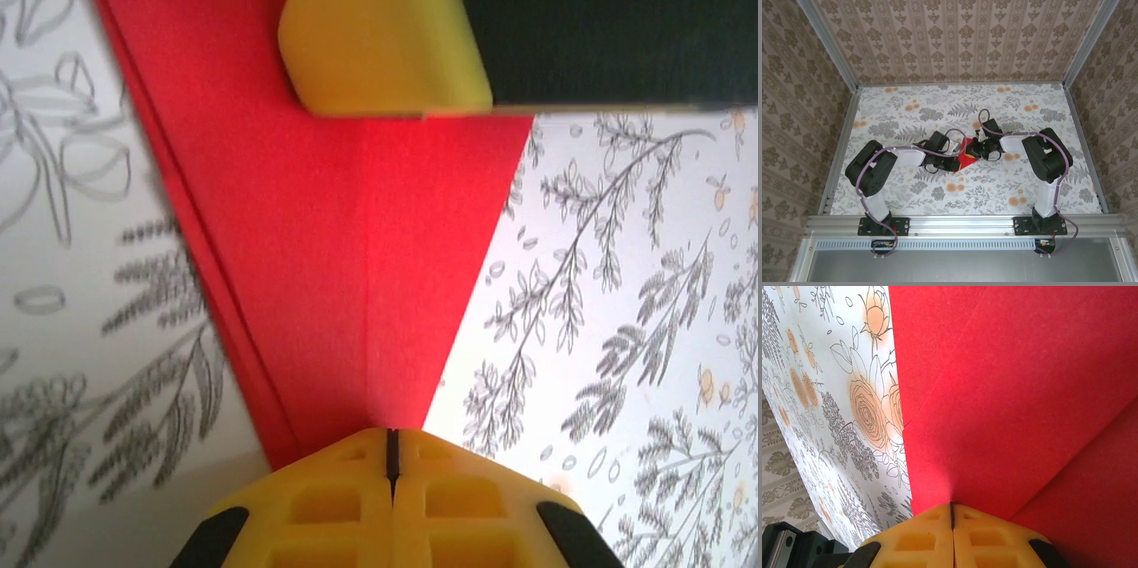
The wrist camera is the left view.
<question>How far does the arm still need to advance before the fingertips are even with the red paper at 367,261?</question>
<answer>About 1.5 centimetres</answer>
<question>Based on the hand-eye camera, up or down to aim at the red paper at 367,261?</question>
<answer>Up</answer>
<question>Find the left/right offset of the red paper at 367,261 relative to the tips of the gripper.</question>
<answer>Left: 0.5 centimetres</answer>
